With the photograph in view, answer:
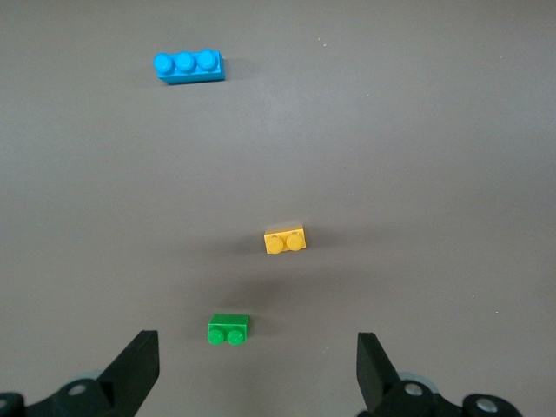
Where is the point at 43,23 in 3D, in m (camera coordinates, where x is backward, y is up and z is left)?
(-0.516, 0.292, 0.367)

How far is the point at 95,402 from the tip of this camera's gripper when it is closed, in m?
0.08

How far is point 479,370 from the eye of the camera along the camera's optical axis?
59.6 cm

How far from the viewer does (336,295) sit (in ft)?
1.90

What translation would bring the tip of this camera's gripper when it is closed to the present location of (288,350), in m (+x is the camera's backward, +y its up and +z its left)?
(-0.429, -0.182, -0.025)

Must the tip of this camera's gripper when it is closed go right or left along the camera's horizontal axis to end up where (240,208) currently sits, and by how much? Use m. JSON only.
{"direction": "left", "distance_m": 0.057}

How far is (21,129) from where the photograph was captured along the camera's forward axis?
54.0 centimetres

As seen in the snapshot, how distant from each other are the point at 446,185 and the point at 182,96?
1.470 feet

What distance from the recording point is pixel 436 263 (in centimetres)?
56.8

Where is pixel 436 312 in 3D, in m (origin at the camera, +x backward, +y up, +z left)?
(-0.581, -0.174, -0.270)

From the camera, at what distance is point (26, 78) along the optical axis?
0.53 m

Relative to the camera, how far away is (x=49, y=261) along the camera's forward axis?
22.54 inches

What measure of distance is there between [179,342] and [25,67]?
1.687 ft

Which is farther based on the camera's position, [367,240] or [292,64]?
[367,240]

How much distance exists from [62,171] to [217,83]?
29.3cm

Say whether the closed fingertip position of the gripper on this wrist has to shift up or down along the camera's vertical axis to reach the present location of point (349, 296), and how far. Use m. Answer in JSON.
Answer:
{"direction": "down", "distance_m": 0.083}

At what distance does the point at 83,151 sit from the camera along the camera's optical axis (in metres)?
0.55

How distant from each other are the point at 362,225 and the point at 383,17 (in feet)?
1.06

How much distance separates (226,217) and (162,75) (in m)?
0.24

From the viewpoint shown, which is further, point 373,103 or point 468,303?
point 468,303

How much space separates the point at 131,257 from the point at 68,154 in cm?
19.7

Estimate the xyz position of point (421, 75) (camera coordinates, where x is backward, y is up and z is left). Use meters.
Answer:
(-0.524, 0.215, -0.221)

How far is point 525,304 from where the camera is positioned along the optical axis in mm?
577

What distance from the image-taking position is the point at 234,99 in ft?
1.75

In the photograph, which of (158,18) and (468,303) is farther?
(468,303)
